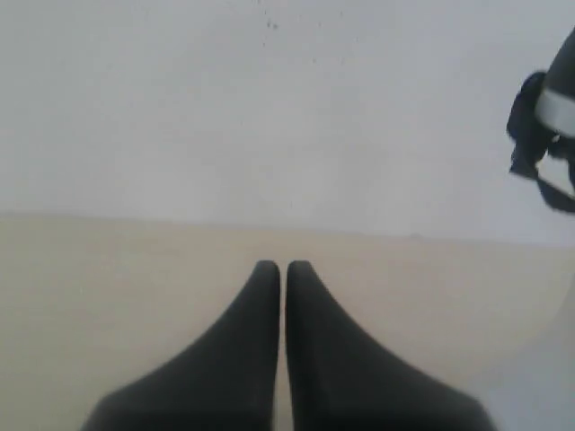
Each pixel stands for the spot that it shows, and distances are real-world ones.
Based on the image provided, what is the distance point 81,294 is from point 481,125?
57.4 cm

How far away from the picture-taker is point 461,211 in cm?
70.1

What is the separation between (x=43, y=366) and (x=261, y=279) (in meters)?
0.357

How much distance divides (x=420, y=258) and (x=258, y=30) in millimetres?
390

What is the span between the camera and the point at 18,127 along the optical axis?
59.2 cm

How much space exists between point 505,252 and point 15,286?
0.666 meters

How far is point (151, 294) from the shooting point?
486 mm

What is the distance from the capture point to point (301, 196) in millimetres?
659

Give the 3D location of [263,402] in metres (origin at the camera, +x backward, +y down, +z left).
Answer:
(-0.056, 0.026, 0.003)

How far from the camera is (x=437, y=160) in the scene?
26.15 inches

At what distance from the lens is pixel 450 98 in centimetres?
63.4

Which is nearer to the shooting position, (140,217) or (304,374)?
(304,374)

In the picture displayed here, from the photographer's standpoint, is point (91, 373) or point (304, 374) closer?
point (304, 374)

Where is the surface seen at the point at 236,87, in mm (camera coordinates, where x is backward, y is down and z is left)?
(-597, -145, 66)

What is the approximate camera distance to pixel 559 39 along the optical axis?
2.044ft

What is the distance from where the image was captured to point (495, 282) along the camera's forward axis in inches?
23.84

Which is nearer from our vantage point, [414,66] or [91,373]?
[91,373]

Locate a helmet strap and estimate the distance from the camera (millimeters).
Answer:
(539, 135), 293 millimeters
